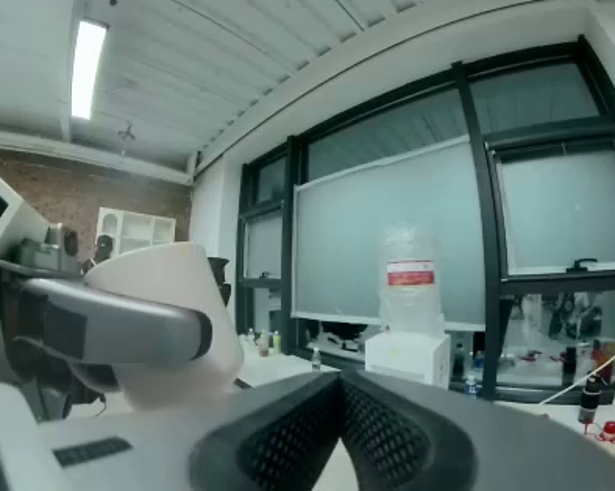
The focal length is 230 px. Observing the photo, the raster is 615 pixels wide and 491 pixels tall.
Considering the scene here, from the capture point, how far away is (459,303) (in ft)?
3.88

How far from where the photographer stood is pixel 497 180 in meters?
1.04

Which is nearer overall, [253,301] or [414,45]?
[414,45]

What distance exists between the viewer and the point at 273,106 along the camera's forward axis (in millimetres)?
2040

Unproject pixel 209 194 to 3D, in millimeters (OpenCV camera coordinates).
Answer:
(-1277, -672, 2993)

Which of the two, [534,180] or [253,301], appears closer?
[534,180]

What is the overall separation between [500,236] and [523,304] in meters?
0.42

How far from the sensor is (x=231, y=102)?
86.66 inches

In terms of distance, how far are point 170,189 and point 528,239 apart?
13.219ft

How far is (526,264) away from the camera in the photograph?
0.94 meters

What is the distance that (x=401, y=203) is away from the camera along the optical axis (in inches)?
59.31

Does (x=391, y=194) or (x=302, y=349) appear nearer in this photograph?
(x=391, y=194)

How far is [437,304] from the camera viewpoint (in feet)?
2.77

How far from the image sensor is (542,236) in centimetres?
89.0

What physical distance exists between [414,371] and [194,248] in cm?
90.1

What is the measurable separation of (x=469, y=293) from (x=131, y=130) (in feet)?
12.34

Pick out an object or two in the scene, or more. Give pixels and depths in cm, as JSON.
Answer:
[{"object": "dispenser", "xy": [405, 353], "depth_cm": 78.8}, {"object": "cup", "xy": [167, 278], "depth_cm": 11.6}]

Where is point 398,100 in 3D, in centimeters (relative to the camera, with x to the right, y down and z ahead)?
(68.7, -115.3, 160.8)
